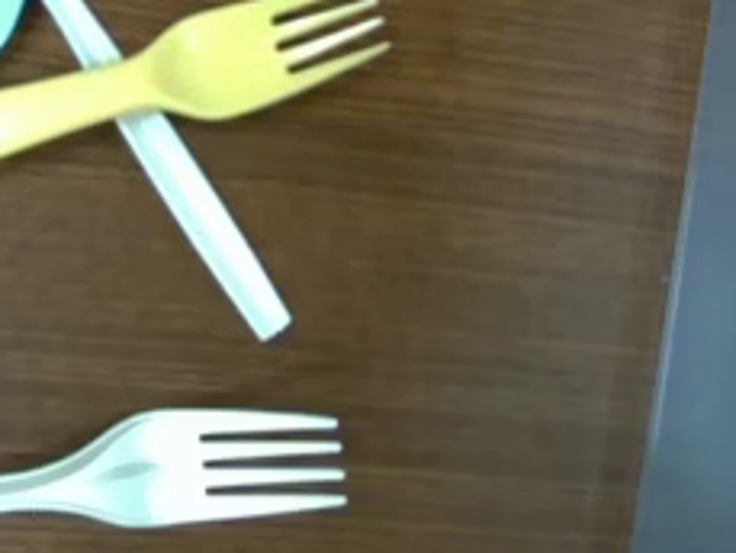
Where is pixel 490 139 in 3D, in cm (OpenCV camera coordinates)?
(2.8, -3.4, 26.7)

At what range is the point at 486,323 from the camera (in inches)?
10.48

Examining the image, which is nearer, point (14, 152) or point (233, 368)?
point (14, 152)

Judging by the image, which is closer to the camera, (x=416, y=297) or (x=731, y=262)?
(x=416, y=297)

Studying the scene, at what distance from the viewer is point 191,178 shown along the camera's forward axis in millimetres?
241

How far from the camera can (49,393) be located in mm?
234

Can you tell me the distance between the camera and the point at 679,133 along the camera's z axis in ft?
0.93

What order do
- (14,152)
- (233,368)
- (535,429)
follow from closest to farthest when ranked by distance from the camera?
(14,152)
(233,368)
(535,429)

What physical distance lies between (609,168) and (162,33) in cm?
11.6

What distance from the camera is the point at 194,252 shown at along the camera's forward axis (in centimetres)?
24.4

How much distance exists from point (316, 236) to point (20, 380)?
7.8cm

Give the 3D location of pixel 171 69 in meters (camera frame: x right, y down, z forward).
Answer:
(-0.045, -0.047, 0.234)

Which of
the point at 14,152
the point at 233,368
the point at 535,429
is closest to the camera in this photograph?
the point at 14,152

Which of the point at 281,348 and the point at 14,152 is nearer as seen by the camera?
the point at 14,152

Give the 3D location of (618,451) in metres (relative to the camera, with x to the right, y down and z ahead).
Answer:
(0.060, 0.043, 0.276)

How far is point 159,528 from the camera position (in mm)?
241

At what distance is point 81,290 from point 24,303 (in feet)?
0.04

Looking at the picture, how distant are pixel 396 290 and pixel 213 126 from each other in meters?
0.06

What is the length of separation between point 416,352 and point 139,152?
0.08 meters

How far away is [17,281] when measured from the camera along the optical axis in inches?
9.12

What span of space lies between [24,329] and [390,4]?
0.388 feet

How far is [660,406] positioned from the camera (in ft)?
0.92

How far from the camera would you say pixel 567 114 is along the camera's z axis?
0.897 feet
